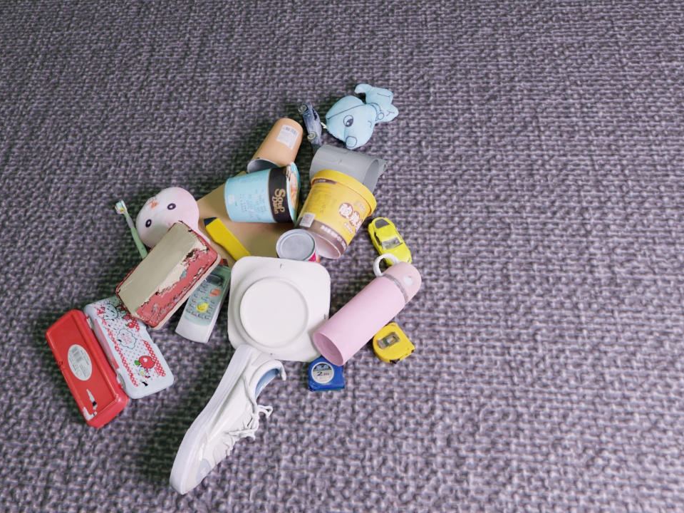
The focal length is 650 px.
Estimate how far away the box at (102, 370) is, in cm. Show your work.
Endpoints: (69, 310), (126, 405)
Real size ≈ 17.9 cm
Size in pixels = √((126 − 69)² + (405 − 310)²) = 111 px
Depth = focal length × real size ÷ size in pixels = 650 × 17.9 ÷ 111 = 104.8 cm
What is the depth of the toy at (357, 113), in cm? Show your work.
Endpoints: (335, 137), (388, 90)
Real size ≈ 13.8 cm
Size in pixels = √((388 − 335)² + (137 − 90)²) = 71 px
Depth = focal length × real size ÷ size in pixels = 650 × 13.8 ÷ 71 = 126.3 cm
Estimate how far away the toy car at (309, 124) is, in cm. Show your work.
Endpoints: (304, 103), (319, 148)
Real size ≈ 9.0 cm
Size in pixels = √((319 − 304)² + (148 − 103)²) = 47 px
Depth = focal length × real size ÷ size in pixels = 650 × 9.0 ÷ 47 = 124.5 cm
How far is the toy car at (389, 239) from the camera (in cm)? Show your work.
Endpoints: (378, 216), (404, 261)
Real size ≈ 8.8 cm
Size in pixels = √((404 − 378)² + (261 − 216)²) = 52 px
Depth = focal length × real size ÷ size in pixels = 650 × 8.8 ÷ 52 = 110.0 cm
